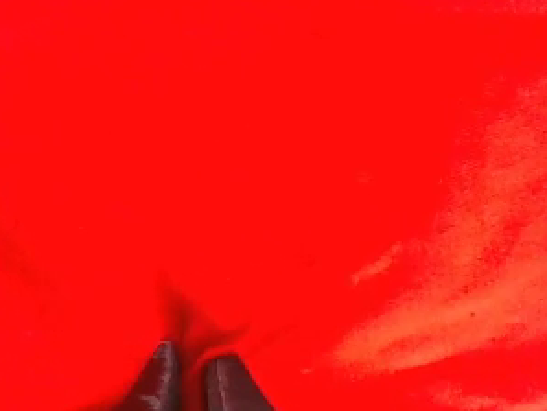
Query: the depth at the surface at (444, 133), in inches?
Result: Approx. 5.5 in.
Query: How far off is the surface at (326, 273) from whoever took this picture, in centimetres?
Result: Approx. 14.5 cm.
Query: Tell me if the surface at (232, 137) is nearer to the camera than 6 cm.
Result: No.
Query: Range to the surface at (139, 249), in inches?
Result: Approx. 5.5 in.
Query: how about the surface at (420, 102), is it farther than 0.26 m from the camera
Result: No.
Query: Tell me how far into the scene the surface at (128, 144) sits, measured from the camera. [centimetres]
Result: Approx. 13.5 cm.
